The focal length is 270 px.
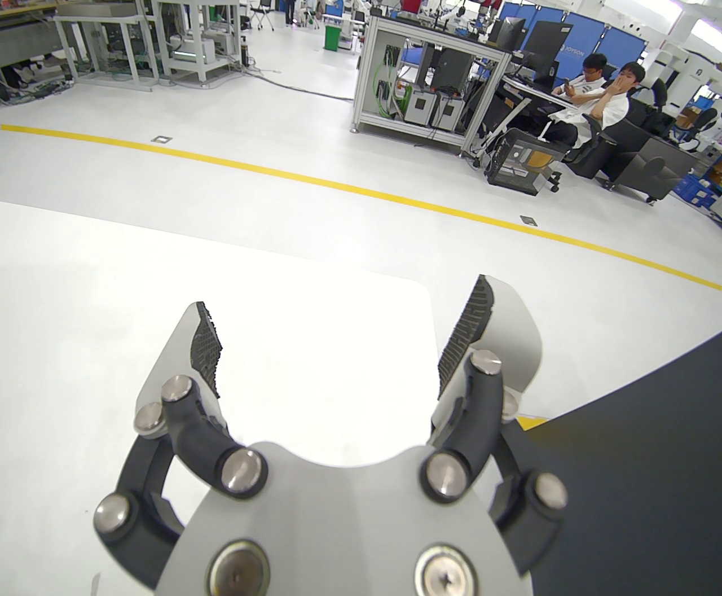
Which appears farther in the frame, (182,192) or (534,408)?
(182,192)

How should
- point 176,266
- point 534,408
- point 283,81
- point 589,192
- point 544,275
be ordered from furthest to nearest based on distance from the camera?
point 283,81 → point 589,192 → point 544,275 → point 534,408 → point 176,266

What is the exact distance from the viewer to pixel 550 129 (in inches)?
88.20

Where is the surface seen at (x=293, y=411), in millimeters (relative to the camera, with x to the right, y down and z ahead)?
(-58, 128, 290)

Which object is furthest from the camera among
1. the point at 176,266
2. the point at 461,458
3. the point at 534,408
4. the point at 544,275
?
the point at 544,275

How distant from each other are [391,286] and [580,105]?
314.9 cm

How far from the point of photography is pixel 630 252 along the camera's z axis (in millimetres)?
2034

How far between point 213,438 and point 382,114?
10.159 ft

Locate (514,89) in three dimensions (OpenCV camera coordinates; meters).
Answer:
(1.483, -1.786, 2.240)

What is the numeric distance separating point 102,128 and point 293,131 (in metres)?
1.54

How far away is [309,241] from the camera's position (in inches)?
59.22

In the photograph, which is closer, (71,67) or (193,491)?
(193,491)

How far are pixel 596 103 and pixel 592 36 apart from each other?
4877 millimetres

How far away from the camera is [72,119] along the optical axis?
7.143 feet

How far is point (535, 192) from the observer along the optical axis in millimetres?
2375

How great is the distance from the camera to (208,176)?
70.62 inches

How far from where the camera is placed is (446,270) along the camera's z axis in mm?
1513

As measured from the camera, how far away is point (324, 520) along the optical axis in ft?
0.18

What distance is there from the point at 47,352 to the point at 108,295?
0.294 feet

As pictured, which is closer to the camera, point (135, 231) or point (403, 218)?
point (135, 231)

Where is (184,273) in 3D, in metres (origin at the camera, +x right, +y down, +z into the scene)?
(-0.235, -0.026, 0.391)

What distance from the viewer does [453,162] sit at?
2.57 meters

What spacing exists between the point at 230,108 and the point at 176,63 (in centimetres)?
116.4
